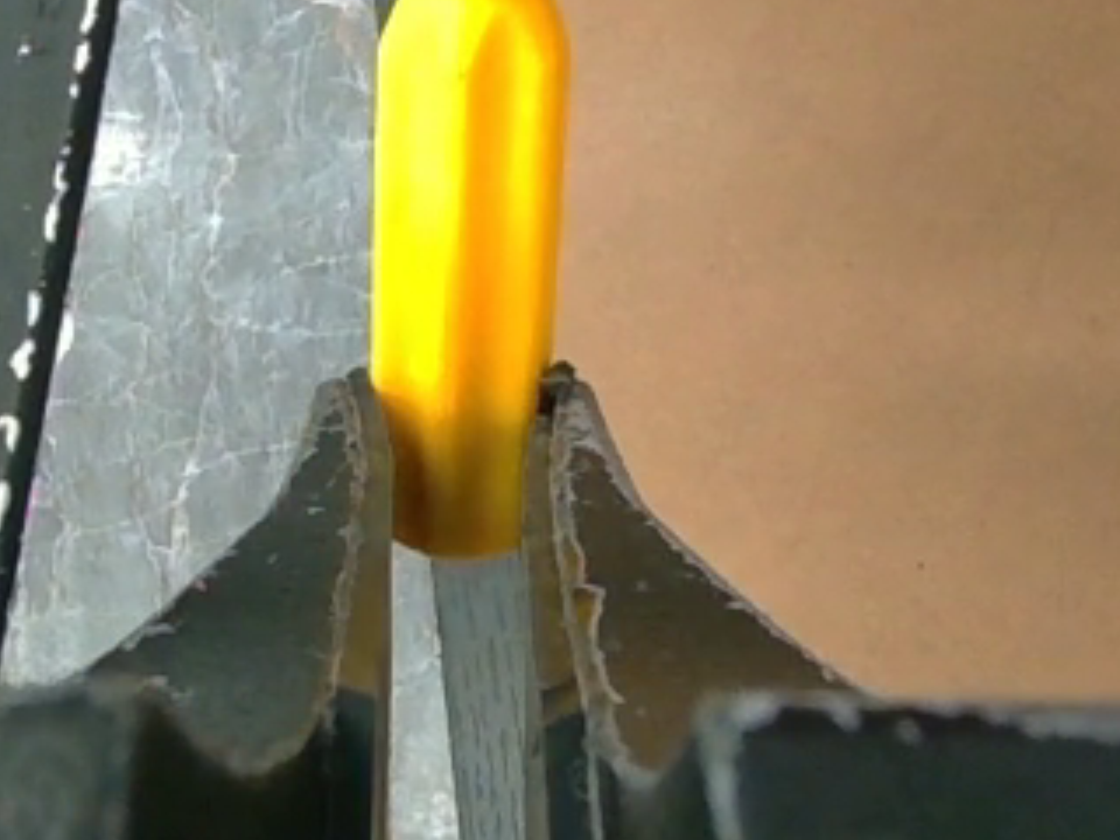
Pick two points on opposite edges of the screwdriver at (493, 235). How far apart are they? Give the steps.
True size: about 1.6 cm
Opposite edges: (375, 232), (557, 237)
Apparent size = sqrt((557 - 375)^2 + (237 - 232)^2) = 182 px
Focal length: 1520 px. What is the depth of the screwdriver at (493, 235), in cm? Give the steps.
Distance = focal length * true size / apparent size = 1520 * 1.6 / 182 = 13.4 cm
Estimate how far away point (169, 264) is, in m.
0.343
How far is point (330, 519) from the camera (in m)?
0.104
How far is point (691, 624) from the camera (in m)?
0.086
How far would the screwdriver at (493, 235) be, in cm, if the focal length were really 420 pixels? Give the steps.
Distance = focal length * true size / apparent size = 420 * 1.6 / 182 = 3.7 cm
